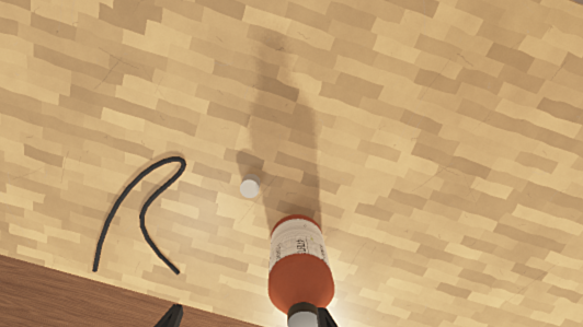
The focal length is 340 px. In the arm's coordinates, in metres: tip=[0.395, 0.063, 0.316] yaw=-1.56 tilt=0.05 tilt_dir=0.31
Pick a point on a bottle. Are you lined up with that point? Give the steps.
Bottle: at (299, 273)
Going straight down, the gripper lands at: (269, 158)
Error right in the image ≈ 0.034 m
Error up in the image ≈ -0.079 m
Image right, in the arm's axes = (cos(yaw), sin(yaw)) = (cos(-1.56), sin(-1.56)) = (0.011, -1.000)
Image up, in the arm's axes = (-sin(yaw), cos(yaw)) = (1.000, 0.011)
Move = error right × image right + error up × image up = 0.034 × (0.011, -1.000) + (-0.079) × (1.000, 0.011) = (-0.079, -0.035) m
New position = tip + move = (0.395, 0.063) + (-0.079, -0.035) = (0.316, 0.028) m
Length of the move = √((-0.079)² + (-0.035)²) = 0.086 m
Lined up (within 0.02 m)? 0.086 ≥ 0.02, so no
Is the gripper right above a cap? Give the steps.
Cap: at (250, 186)
Going straight down, the gripper lands at: (269, 158)
Error right in the image ≈ -0.022 m
Error up in the image ≈ -0.027 m
Image right, in the arm's axes = (cos(yaw), sin(yaw)) = (cos(-1.56), sin(-1.56)) = (0.011, -1.000)
Image up, in the arm's axes = (-sin(yaw), cos(yaw)) = (1.000, 0.011)
Move = error right × image right + error up × image up = -0.022 × (0.011, -1.000) + (-0.027) × (1.000, 0.011) = (-0.027, 0.022) m
New position = tip + move = (0.395, 0.063) + (-0.027, 0.022) = (0.368, 0.085) m
Length of the move = √((-0.027)² + 0.022²) = 0.035 m
Lined up (within 0.02 m)? 0.035 ≥ 0.02, so no
